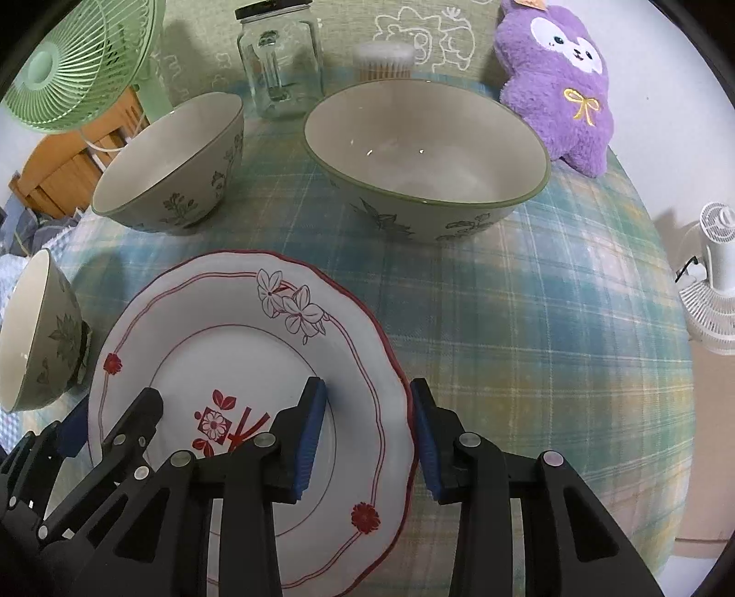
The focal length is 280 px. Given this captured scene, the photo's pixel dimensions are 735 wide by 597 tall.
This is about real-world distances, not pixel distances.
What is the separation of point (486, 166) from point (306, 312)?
5.18 inches

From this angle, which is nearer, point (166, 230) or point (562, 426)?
point (562, 426)

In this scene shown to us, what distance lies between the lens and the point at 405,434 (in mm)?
93

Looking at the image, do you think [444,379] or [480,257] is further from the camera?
[480,257]

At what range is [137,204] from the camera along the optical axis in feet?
0.351

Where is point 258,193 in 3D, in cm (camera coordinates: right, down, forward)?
(-8.1, -9.1, 18.8)

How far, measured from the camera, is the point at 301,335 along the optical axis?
124mm

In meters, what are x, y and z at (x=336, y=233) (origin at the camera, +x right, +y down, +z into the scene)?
(-0.018, -0.050, 0.170)

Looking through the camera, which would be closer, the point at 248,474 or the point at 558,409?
the point at 248,474

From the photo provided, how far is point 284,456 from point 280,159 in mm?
220

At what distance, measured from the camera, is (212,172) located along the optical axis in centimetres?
13.1

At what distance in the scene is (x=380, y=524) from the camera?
3.19 inches

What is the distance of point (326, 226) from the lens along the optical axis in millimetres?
172

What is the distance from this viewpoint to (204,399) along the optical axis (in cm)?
12.5

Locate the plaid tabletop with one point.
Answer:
[528, 321]

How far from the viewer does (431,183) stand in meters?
0.170

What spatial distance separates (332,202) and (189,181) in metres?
0.095

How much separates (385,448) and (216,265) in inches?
4.49
